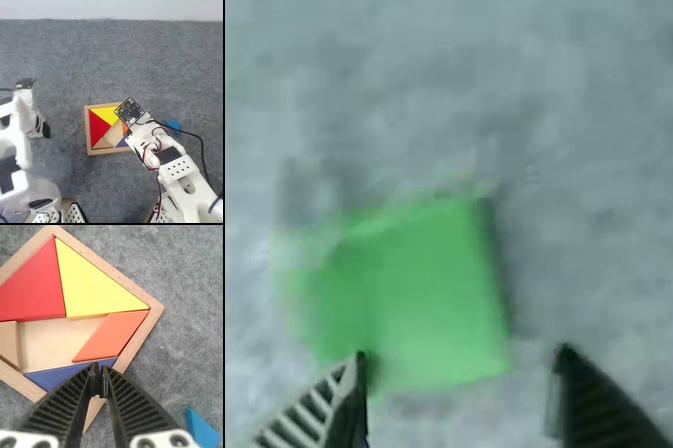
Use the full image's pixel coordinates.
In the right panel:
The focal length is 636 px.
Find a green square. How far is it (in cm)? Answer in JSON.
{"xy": [403, 294], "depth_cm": 11.8}
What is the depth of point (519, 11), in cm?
9.8
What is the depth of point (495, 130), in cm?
10.6
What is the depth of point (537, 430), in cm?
13.5
